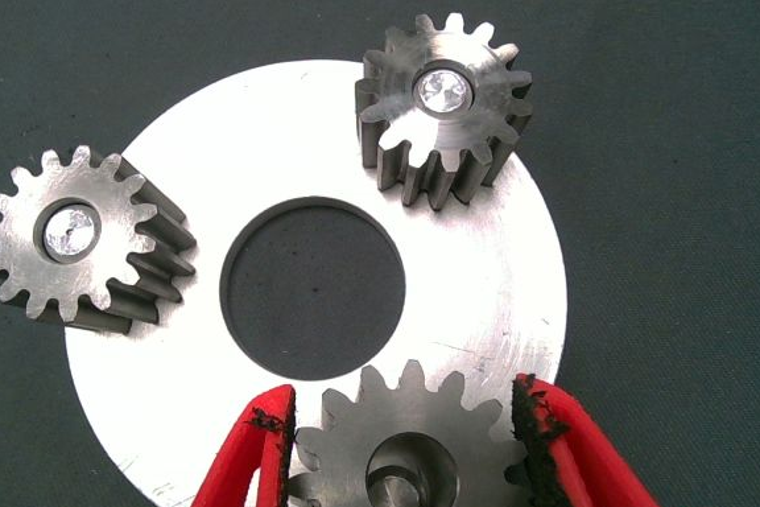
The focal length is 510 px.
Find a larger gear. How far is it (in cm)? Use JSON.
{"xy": [408, 485], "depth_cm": 10.6}
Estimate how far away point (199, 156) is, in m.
0.14
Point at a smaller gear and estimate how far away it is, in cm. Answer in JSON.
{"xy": [91, 239], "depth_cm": 11.4}
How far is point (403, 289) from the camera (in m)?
0.14
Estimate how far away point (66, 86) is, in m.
0.16
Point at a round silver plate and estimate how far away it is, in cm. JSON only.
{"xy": [264, 137], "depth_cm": 14.6}
